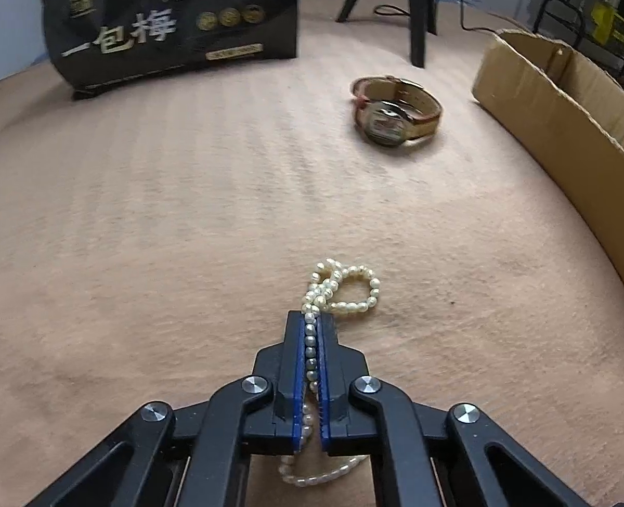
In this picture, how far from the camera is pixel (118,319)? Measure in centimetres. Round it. 12 cm
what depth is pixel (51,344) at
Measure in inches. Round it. 4 in
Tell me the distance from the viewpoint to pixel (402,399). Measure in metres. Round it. 0.07 m
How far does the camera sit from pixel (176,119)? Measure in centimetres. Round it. 19 cm
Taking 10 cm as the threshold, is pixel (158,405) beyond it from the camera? no
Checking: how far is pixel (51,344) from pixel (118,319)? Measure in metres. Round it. 0.04 m
